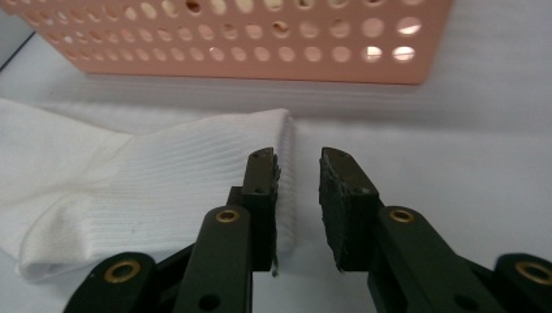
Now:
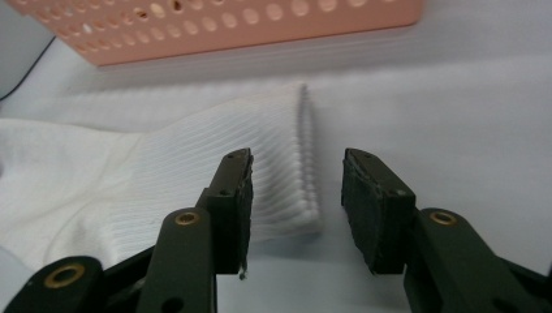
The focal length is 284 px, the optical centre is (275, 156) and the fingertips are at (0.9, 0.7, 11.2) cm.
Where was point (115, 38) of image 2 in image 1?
[111, 51]
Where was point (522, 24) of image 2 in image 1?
[517, 100]
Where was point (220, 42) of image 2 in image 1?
[224, 71]
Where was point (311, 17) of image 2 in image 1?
[323, 64]
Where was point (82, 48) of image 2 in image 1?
[72, 55]
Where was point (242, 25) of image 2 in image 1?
[251, 60]
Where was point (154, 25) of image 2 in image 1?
[157, 46]
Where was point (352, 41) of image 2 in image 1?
[359, 90]
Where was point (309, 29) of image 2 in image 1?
[318, 73]
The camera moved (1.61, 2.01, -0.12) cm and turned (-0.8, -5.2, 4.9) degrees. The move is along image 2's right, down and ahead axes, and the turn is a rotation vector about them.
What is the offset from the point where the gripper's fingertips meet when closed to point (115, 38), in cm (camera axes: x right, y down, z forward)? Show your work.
Same point in image 1: (111, 51)
Lens distortion: small
With the camera's turn undone = (111, 51) rotated by (0.8, 5.2, -4.9) degrees = (135, 64)
Parallax in y = 64 - 38 = 26 px
Pixels from centre = 64 - 156 = -92 px
Depth = (focal length × move down - pixels from centre × move ahead) / parallax = (284 × 2.01 - (-92) × (-0.12)) / 26 = (570.84 - 11.04) / 26 = 559.8 / 26 = 21.5 cm
Right of the camera = (x - centre x) × depth / focal length = (115 - 275) × 21.5 / 284 = -12.1 cm
Down from the camera = (y - centre y) × depth / focal length = (38 - 156) × 21.5 / 284 = -8.9 cm
Offset = (right, down, depth) - fingertips = (-12.1, -8.9, 21.5) - (0.9, 0.7, 11.2) = (-13.0, -9.6, 10.3) cm
Between the fingers? no
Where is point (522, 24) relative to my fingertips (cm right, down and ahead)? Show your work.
Same point in image 1: (517, 100)
Lens distortion: small
With the camera's turn undone = (517, 100) rotated by (0.8, 5.2, -4.9) degrees = (560, 67)
Parallax in y = 67 - 24 = 43 px
Pixels from centre = 67 - 156 = -89 px
Depth = (focal length × move down - pixels from centre × move ahead) / parallax = (284 × 2.01 - (-89) × (-0.12)) / 43 = (570.84 - 10.68) / 43 = 560.16 / 43 = 13.0 cm
Right of the camera = (x - centre x) × depth / focal length = (522 - 275) × 13.0 / 284 = 11.3 cm
Down from the camera = (y - centre y) × depth / focal length = (24 - 156) × 13.0 / 284 = -6.0 cm
Offset = (right, down, depth) - fingertips = (11.3, -6.0, 13.0) - (0.9, 0.7, 11.2) = (10.4, -6.7, 1.8) cm
Between the fingers? no
